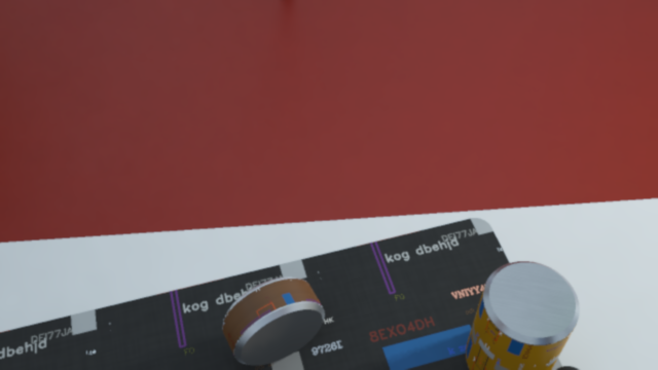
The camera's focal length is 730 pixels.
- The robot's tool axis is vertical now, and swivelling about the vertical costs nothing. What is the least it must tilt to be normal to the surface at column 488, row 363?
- 90 degrees
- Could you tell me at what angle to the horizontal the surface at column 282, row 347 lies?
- 90 degrees
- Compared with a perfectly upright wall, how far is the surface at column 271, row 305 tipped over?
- 87 degrees
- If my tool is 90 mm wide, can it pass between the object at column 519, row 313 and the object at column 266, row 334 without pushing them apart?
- Yes
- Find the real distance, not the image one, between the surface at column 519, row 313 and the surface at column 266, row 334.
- 204 mm
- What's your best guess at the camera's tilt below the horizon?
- 52 degrees
